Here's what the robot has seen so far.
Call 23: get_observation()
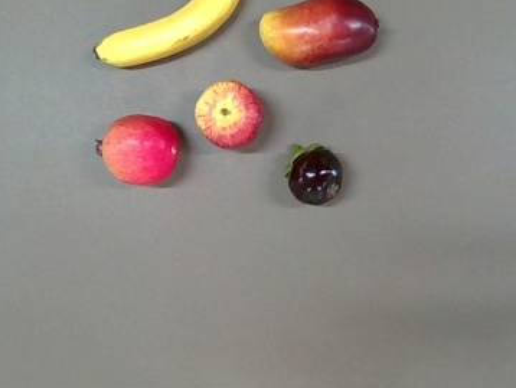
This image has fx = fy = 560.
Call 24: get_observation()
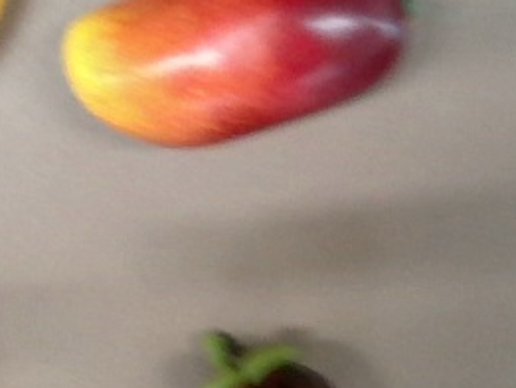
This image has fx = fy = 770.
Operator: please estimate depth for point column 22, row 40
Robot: 307 millimeters
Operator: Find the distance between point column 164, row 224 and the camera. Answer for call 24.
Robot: 321 millimeters
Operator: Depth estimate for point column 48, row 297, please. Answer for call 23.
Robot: 674 millimeters
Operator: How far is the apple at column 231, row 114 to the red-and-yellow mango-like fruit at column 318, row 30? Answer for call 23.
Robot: 121 millimeters
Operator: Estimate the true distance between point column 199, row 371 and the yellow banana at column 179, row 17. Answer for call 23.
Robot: 401 millimeters
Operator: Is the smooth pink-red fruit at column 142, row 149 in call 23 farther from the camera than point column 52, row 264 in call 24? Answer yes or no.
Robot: yes
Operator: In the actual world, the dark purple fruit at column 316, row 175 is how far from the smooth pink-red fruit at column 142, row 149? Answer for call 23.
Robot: 180 millimeters
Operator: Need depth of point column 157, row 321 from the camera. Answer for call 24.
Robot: 330 millimeters
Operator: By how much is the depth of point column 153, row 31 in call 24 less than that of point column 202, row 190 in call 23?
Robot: 392 millimeters
